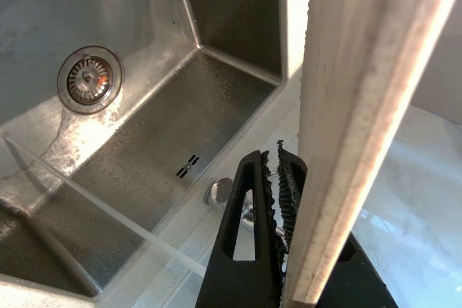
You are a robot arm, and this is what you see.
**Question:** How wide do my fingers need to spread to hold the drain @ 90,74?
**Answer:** It measures about 11.0 centimeters.

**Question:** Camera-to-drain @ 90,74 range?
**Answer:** 53.3 centimeters.

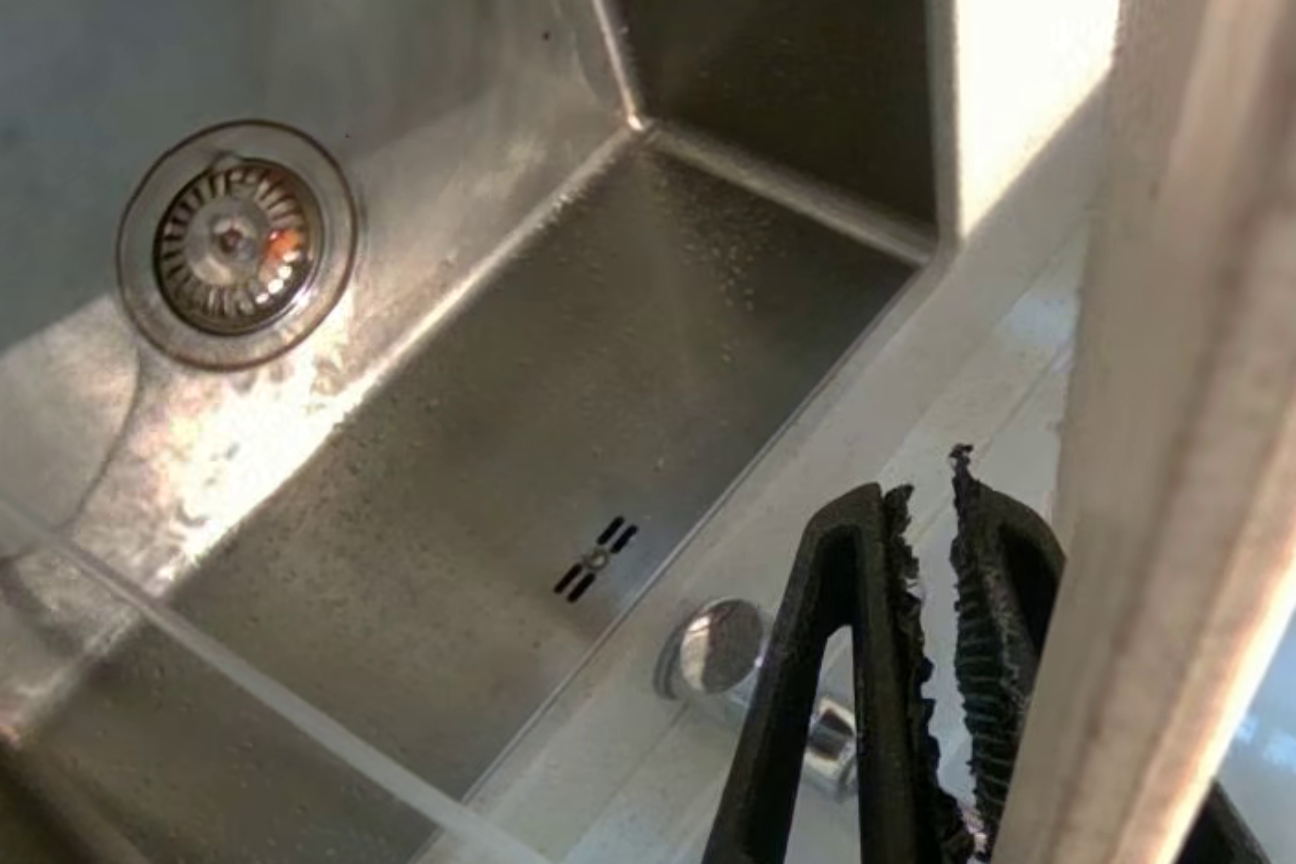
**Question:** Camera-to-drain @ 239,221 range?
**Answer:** 53.0 centimeters.

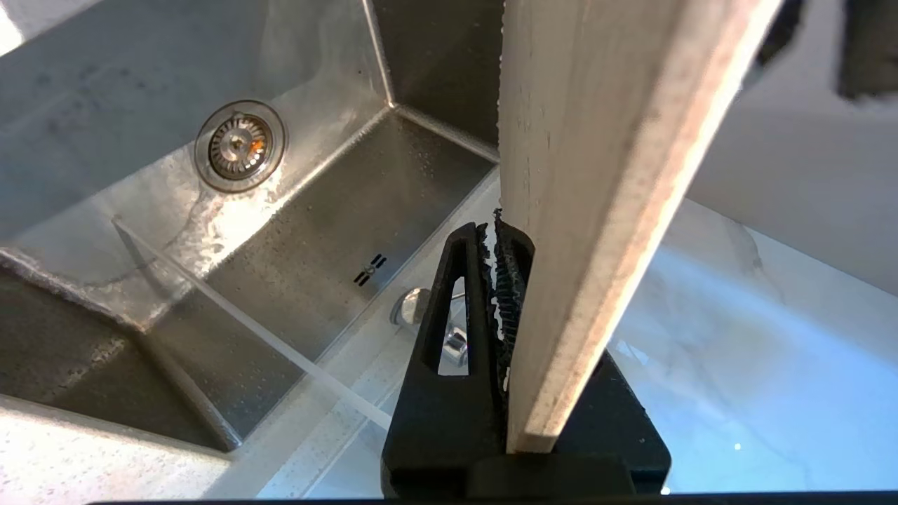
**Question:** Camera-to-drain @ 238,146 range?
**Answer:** 53.6 centimeters.

